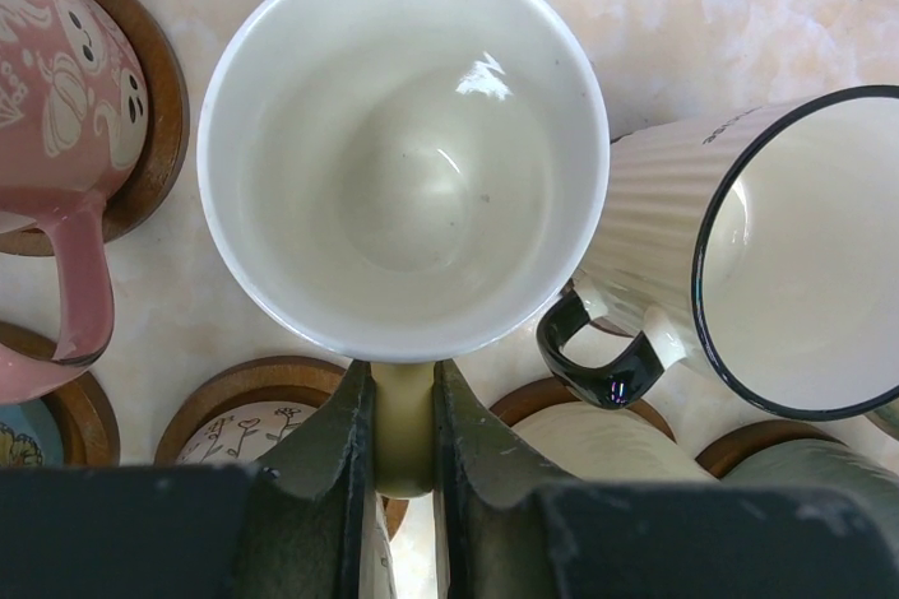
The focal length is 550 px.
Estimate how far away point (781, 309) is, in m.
0.20
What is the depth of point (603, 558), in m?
0.03
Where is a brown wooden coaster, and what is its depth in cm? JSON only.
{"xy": [137, 200], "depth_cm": 20.8}
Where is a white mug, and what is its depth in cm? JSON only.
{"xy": [760, 264], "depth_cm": 21.9}
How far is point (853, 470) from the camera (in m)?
0.23
